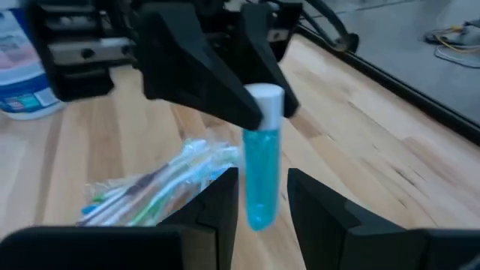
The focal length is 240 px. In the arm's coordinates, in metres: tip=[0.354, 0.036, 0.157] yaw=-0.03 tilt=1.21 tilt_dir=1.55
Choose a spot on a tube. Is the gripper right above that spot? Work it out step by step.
Tube: pixel (261, 172)
Where the gripper would land: below the picture
Error right in the picture: about 0.000 m
Error up in the picture: about 0.024 m
Picture right, in the arm's axes = (cos(yaw), sin(yaw)) = (cos(-0.03), sin(-0.03)) = (1.000, -0.030)
Picture up, in the arm's axes = (-sin(yaw), cos(yaw)) = (0.030, 1.000)
Move = error right * picture right + error up * picture up = 0.000 * (1.000, -0.030) + 0.024 * (0.030, 1.000) = (0.001, 0.024) m
New position = tip + move = (0.354, 0.036) + (0.001, 0.024) = (0.355, 0.060) m
Distance to move = sqrt(0.001^2 + 0.024^2) = 0.024 m
Lined up (within 0.02 m)? 0.024 >= 0.02, so no
